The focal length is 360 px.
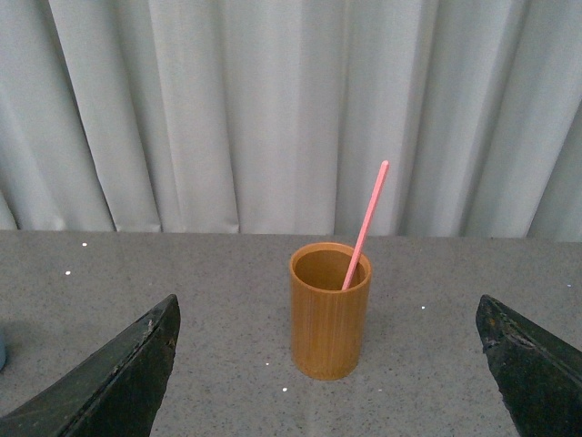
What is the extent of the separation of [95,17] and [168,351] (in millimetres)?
534

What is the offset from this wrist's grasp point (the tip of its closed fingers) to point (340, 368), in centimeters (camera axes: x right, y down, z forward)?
(4.5, 13.4, 28.9)

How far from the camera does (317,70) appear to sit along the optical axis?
505 mm

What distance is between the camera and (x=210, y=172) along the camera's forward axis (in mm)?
586

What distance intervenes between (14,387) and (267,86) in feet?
1.594

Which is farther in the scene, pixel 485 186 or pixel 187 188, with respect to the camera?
pixel 485 186

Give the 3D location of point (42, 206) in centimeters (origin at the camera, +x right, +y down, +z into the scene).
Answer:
(-45.0, -3.0, 64.8)

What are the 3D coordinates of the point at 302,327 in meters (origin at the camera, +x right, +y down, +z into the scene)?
(0.012, 0.107, 0.371)

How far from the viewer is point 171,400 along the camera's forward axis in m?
0.376

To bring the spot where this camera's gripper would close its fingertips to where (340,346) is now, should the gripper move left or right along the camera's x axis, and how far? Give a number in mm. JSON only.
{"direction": "right", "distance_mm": 43}

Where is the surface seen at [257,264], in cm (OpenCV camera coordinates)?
(-5.3, 6.6, 57.4)

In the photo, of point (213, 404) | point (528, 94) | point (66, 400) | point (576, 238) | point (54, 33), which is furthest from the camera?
point (576, 238)

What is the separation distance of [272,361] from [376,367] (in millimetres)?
119

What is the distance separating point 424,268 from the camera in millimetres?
568

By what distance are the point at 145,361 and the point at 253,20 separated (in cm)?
51.7

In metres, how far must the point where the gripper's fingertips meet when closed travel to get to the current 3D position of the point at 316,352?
0.299

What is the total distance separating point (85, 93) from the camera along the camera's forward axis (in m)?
0.509

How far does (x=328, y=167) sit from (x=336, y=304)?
0.304 metres

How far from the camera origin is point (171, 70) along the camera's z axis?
0.496m

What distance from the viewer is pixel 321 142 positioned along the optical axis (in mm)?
564

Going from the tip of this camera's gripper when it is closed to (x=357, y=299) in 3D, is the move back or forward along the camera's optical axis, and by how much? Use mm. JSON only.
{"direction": "forward", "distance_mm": 245}

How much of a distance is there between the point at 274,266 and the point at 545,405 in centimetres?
50.1

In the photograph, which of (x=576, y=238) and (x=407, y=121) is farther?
(x=576, y=238)

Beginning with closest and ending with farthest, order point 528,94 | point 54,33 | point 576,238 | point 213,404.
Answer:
point 213,404 → point 54,33 → point 528,94 → point 576,238

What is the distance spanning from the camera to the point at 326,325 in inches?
13.90

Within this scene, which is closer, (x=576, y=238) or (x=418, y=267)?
(x=418, y=267)

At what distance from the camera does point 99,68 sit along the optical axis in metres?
0.497
